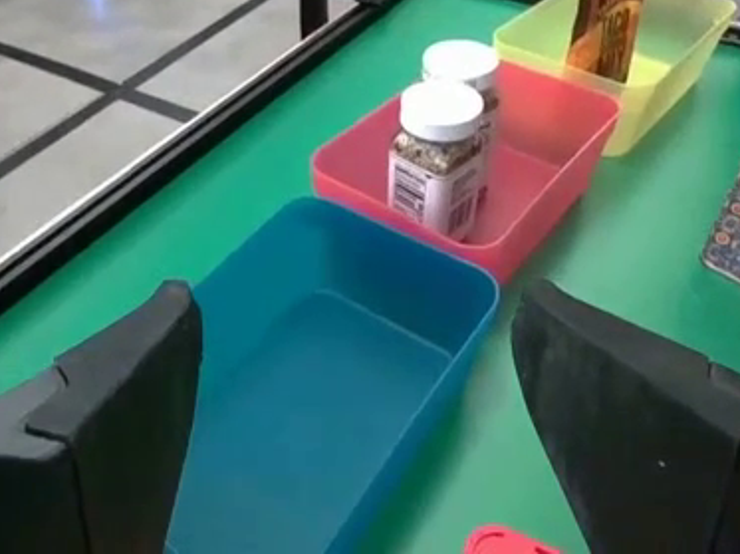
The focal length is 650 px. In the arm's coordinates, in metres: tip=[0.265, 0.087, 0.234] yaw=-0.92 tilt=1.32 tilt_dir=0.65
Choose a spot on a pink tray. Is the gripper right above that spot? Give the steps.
Pink tray: pixel (556, 116)
Going straight down, the gripper lands: below the picture
Offset right in the picture ≈ 0.188 m
Offset up in the picture ≈ 0.369 m
Picture right, in the arm's axes = (cos(yaw), sin(yaw)) = (cos(-0.92), sin(-0.92)) = (0.606, -0.796)
Picture up, in the arm's axes = (-sin(yaw), cos(yaw)) = (0.796, 0.606)
Move = offset right * picture right + offset up * picture up = 0.188 * (0.606, -0.796) + 0.369 * (0.796, 0.606) = (0.408, 0.074) m
Goal = tip + move = (0.265, 0.087) + (0.408, 0.074) = (0.673, 0.161) m
Length of the move = sqrt(0.408^2 + 0.074^2) = 0.415 m
Lined up (within 0.02 m)? 0.415 >= 0.02, so no
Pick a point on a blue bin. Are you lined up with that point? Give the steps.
Blue bin: pixel (350, 314)
Going straight down, the gripper lands: below the picture
Offset right in the picture ≈ 0.019 m
Offset up in the picture ≈ 0.218 m
Picture right, in the arm's axes = (cos(yaw), sin(yaw)) = (cos(-0.92), sin(-0.92)) = (0.606, -0.796)
Picture up, in the arm's axes = (-sin(yaw), cos(yaw)) = (0.796, 0.606)
Move = offset right * picture right + offset up * picture up = 0.019 * (0.606, -0.796) + 0.218 * (0.796, 0.606) = (0.185, 0.117) m
Goal = tip + move = (0.265, 0.087) + (0.185, 0.117) = (0.450, 0.204) m
Length of the move = sqrt(0.185^2 + 0.117^2) = 0.219 m
Lined up (within 0.02 m)? 0.219 >= 0.02, so no
